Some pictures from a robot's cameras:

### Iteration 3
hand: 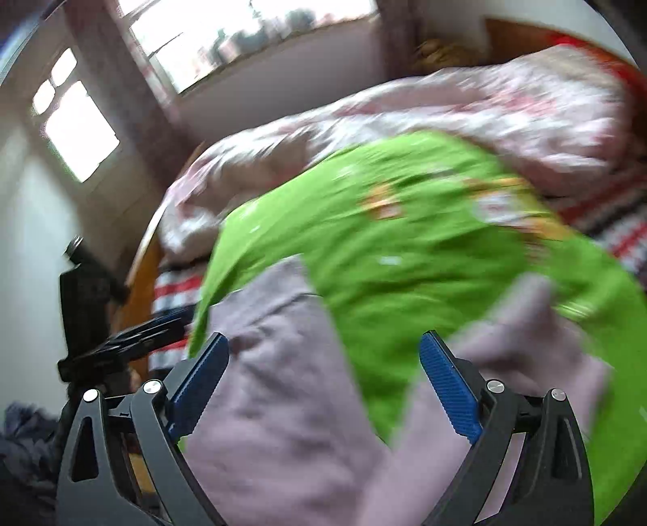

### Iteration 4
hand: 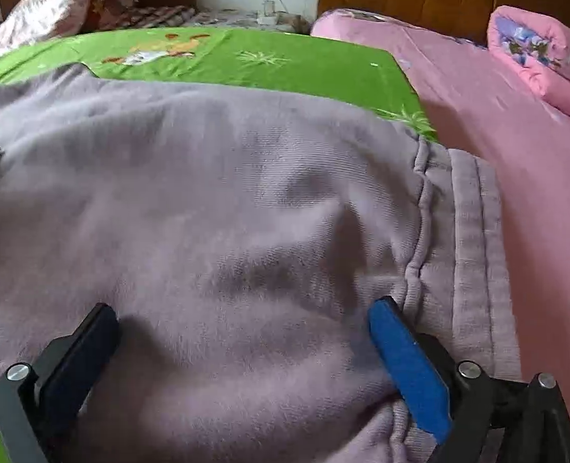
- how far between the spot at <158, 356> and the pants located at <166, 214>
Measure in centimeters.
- It's about 6.9 centimeters.
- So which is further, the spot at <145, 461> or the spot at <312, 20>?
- The spot at <312, 20>, I'd say.
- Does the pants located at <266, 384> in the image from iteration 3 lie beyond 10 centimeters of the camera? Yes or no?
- yes
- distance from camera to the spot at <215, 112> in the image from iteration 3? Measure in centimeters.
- About 139.2 centimeters from the camera.
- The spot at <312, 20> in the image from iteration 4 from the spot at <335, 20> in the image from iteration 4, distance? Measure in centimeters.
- My estimate is 52.4 centimeters.
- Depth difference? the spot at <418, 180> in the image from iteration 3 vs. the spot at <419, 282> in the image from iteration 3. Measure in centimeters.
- Roughly 6.0 centimeters farther from the camera.
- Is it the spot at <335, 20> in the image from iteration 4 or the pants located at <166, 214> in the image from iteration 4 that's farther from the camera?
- The spot at <335, 20> in the image from iteration 4 is further away.
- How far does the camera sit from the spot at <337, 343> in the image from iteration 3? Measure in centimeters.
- Its depth is about 18.6 centimeters.
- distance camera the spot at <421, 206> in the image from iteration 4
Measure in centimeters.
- The camera is 15.5 centimeters from the spot at <421, 206> in the image from iteration 4.
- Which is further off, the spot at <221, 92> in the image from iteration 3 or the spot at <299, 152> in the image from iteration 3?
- I'd go with the spot at <221, 92> in the image from iteration 3.
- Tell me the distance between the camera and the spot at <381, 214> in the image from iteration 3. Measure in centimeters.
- Its depth is about 24.0 centimeters.
